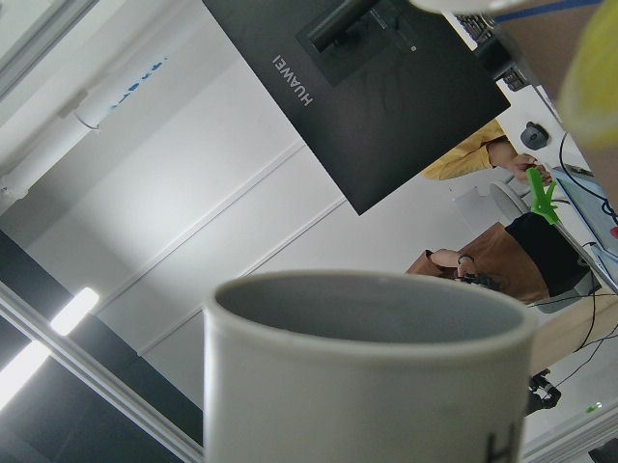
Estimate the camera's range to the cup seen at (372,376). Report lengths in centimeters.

8.7

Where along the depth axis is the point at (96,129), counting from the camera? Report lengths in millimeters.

2318

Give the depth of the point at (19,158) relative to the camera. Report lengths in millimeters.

2392

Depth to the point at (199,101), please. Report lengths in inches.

101.1

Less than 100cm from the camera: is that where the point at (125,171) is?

No.

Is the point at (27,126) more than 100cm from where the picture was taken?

Yes.

